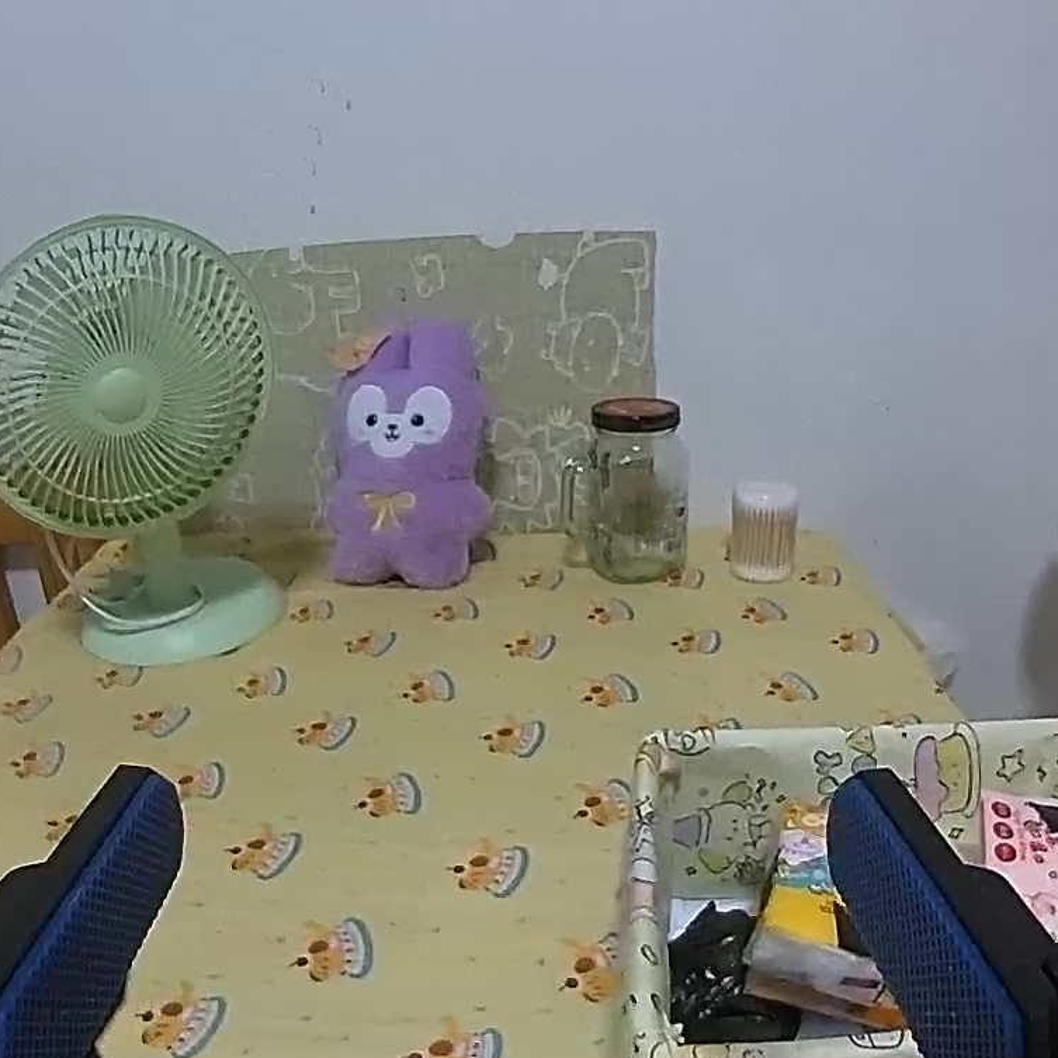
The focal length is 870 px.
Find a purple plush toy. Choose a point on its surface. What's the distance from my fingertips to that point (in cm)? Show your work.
Where the fingertips would meet: pixel (509, 780), depth ≈ 12.9 cm
Purple plush toy: pixel (405, 462), depth ≈ 69.7 cm
Ahead = object depth - fingertip depth = 69.7 - 12.9 = 56.8 cm
Right of the fingertips ≈ -8.0 cm
Down from the fingertips ≈ -10.0 cm
Total distance = √(ahead² + right² + down²) = √(56.8² + (-8.0)² + (-10.0)²) = 58.2 cm
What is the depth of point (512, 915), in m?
0.371
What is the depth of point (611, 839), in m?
0.417
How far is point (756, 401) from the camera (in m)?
0.772
